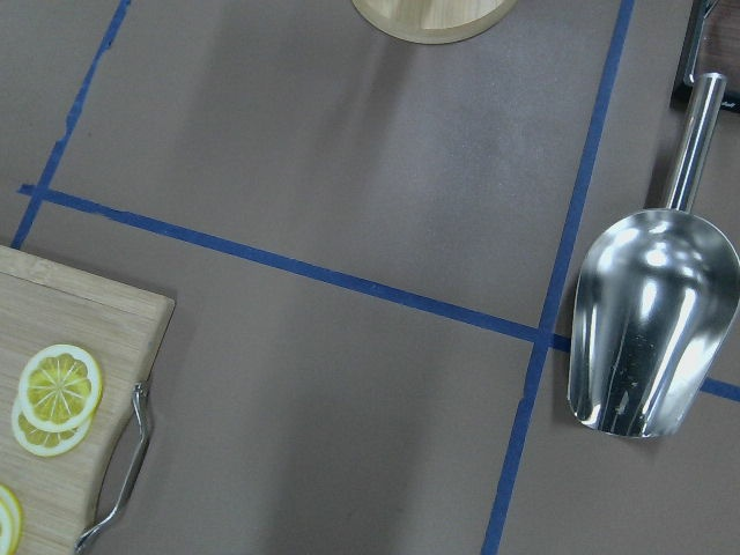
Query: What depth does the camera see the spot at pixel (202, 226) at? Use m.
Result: roughly 0.407 m
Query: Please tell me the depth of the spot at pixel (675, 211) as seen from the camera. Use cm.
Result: roughly 33.0 cm
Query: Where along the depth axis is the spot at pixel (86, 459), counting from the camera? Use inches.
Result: roughly 14.2 in
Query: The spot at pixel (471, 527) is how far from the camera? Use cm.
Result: roughly 35.2 cm
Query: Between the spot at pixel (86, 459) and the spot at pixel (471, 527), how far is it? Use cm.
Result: roughly 26.2 cm
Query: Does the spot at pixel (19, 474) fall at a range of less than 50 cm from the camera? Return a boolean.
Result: true
